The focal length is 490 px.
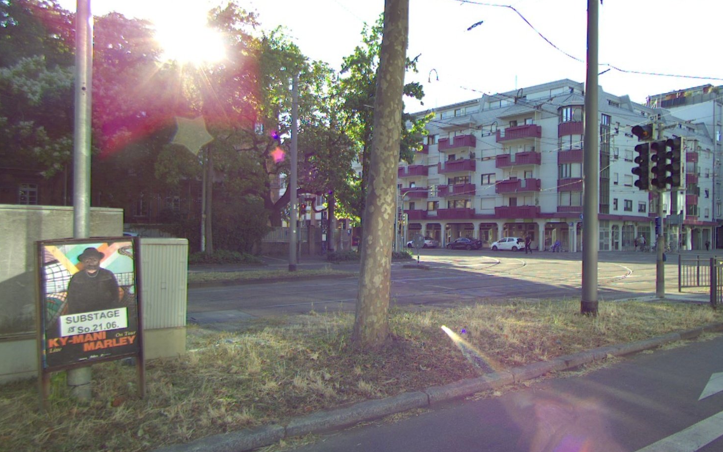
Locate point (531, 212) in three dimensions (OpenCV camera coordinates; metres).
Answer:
(18.07, -1.41, 51.46)

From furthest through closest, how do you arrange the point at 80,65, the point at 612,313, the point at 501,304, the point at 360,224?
the point at 501,304 → the point at 612,313 → the point at 360,224 → the point at 80,65

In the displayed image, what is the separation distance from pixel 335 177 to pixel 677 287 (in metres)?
18.7

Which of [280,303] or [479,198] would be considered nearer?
[280,303]

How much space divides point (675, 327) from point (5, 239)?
8.25m

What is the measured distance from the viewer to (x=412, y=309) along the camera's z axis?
8297 mm

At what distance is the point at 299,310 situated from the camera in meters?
9.46

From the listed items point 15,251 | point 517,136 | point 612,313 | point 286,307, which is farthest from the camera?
point 517,136

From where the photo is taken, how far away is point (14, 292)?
13.7 feet

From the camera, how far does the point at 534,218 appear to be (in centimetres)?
5243

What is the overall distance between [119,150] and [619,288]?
2716 centimetres

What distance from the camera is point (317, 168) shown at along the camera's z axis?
29025mm

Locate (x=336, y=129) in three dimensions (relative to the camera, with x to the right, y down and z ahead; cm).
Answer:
(-144, -537, 2818)

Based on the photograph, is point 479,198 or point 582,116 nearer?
point 582,116

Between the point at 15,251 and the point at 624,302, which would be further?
the point at 624,302

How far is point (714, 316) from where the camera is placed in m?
7.99

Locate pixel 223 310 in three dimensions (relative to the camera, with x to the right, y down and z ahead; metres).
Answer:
(-2.58, 1.53, 9.13)

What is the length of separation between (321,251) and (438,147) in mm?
33998

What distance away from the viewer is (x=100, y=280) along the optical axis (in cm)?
361

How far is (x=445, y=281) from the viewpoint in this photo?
14710 millimetres

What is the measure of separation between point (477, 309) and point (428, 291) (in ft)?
14.8

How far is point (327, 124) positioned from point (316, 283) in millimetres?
16677

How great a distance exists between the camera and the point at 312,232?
31.8m
